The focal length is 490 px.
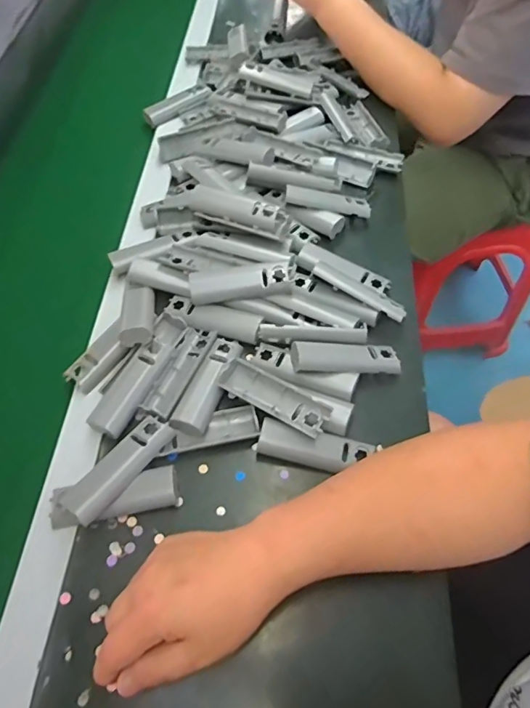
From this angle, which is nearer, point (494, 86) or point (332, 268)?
point (332, 268)

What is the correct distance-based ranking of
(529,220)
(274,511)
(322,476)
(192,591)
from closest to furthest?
1. (192,591)
2. (274,511)
3. (322,476)
4. (529,220)

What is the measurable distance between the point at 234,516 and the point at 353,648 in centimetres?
13.2

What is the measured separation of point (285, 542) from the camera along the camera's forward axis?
0.34 metres

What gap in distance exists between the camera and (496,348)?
1.43 metres

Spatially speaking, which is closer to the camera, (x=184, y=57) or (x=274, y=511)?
(x=274, y=511)

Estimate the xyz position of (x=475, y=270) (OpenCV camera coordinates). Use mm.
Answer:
(678, -271, 1586)

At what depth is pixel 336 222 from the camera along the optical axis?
58.2cm

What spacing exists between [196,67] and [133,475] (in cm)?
69.1

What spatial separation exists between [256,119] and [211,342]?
0.36 meters

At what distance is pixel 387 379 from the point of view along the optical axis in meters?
0.48

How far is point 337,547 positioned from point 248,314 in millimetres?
252

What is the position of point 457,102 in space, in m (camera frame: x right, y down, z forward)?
(0.268, -0.352, 0.687)

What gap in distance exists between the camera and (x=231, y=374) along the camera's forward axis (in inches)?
18.14

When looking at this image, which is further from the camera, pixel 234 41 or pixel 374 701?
pixel 234 41

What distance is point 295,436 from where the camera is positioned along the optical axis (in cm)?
43.0

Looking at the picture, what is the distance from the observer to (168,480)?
0.41 metres

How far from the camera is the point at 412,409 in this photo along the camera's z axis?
0.47 meters

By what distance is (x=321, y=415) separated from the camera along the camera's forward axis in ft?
1.44

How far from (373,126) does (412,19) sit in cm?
100.0

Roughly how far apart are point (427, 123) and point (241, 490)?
60.3cm

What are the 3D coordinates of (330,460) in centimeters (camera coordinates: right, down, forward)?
(5.7, 9.2, 42.5)

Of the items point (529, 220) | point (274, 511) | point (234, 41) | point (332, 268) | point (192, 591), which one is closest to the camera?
point (192, 591)
